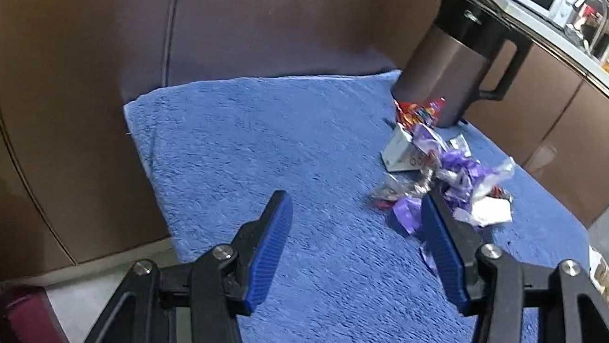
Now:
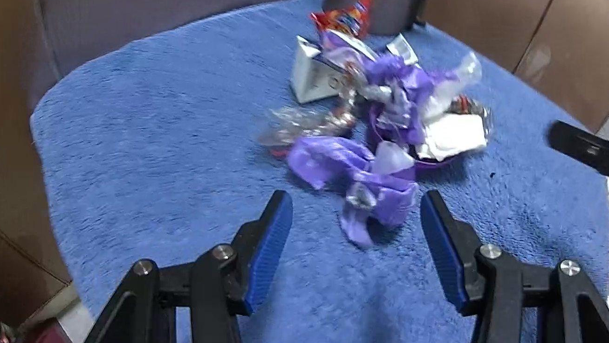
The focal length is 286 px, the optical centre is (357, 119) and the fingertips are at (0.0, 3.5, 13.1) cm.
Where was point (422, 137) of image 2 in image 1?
[470, 210]
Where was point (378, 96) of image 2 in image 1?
[445, 177]
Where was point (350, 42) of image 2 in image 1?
[433, 135]
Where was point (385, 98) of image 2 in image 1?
[451, 179]
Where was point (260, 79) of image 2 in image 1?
[357, 145]
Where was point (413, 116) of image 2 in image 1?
[471, 195]
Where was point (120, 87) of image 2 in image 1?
[239, 117]
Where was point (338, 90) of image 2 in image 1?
[417, 167]
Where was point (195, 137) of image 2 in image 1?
[316, 180]
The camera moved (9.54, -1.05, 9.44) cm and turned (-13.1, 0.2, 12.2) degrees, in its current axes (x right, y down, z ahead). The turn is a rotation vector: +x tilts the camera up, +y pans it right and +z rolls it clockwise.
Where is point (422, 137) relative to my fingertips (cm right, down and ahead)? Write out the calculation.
Match in image 1: (470, 210)
Lens distortion: too large to triangulate
Estimated depth ≈ 23.1 cm
Right of the camera ≈ 5.4 cm
Down from the camera ≈ 1.5 cm
From the fingertips = (right, down, depth) - fingertips = (5.4, 1.5, 23.1) - (0.0, 3.5, 13.1) = (5.4, -2.0, 10.0) cm
Would the fingertips close on that exact spot? no
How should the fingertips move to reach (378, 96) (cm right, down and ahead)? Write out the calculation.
Match in image 1: (445, 177)
Lens distortion: too large to triangulate
Estimated depth ≈ 23.3 cm
Right of the camera = (x - centre x) * depth / focal length = (378 - 357) * 23.3 / 286 = 1.7 cm
Down from the camera = (y - centre y) * depth / focal length = (96 - 119) * 23.3 / 286 = -1.9 cm
From the fingertips = (right, down, depth) - fingertips = (1.7, -1.9, 23.3) - (0.0, 3.5, 13.1) = (1.7, -5.4, 10.2) cm
Would the fingertips close on that exact spot? no
